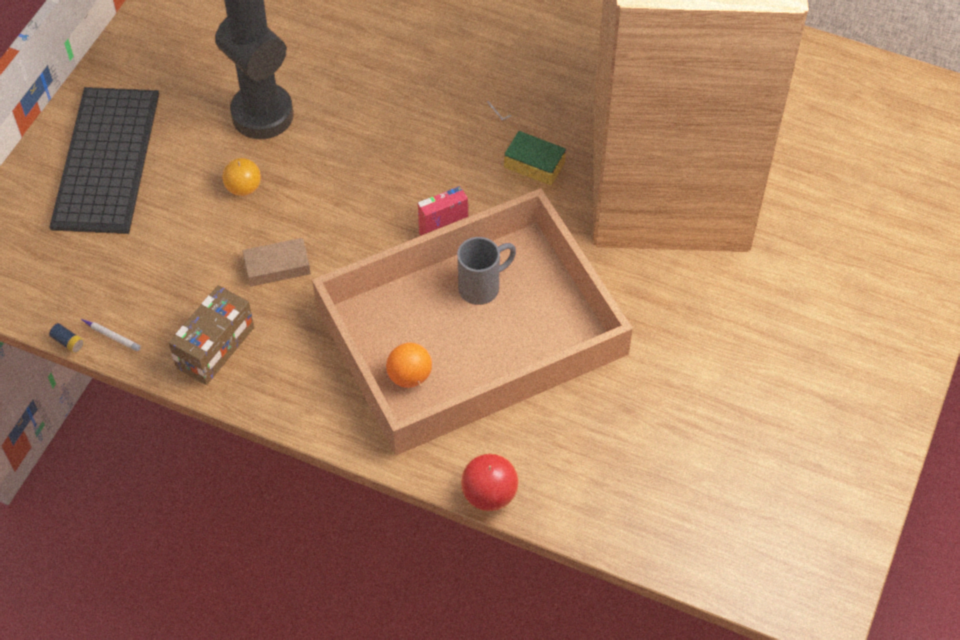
i need the depth for the point at (791,134)
(Unit: metres)
Answer: 2.79
Compute the depth of the sponge at (534,157) in camera coordinates. (Unit: metres)
Answer: 2.71
Based on this photo, what's the distance between the box at (442,210) and the point at (328,537)? (Unit: metres)
Answer: 0.86
What distance separates the mug at (481,269) from the sponge at (534,157)? (Unit: metres)
Answer: 0.23
